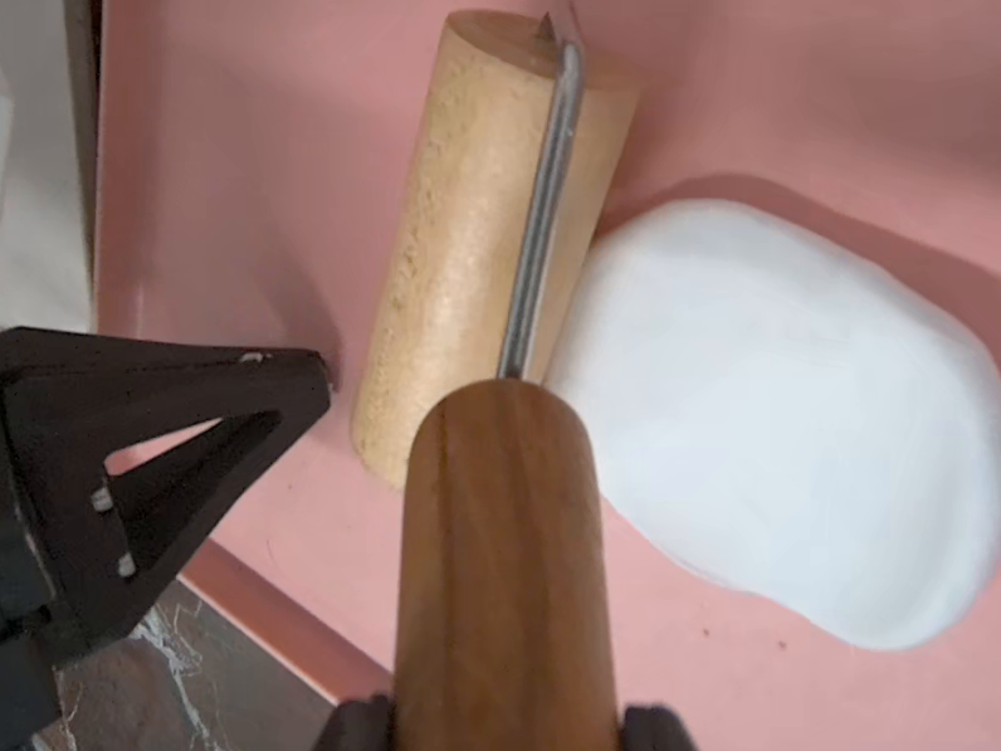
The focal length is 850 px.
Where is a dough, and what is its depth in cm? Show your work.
Location: (792, 408)
Edges: (714, 580), (861, 259)
Size in pixels = sqrt((861 - 714)**2 + (580 - 259)**2) = 353 px
Real size ~ 7.3 cm
Distance from the camera = focal length * real size / size in pixels = 850 * 7.3 / 353 = 17.6 cm
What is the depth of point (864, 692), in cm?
17.5
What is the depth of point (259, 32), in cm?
24.0
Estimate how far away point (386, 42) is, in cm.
21.6
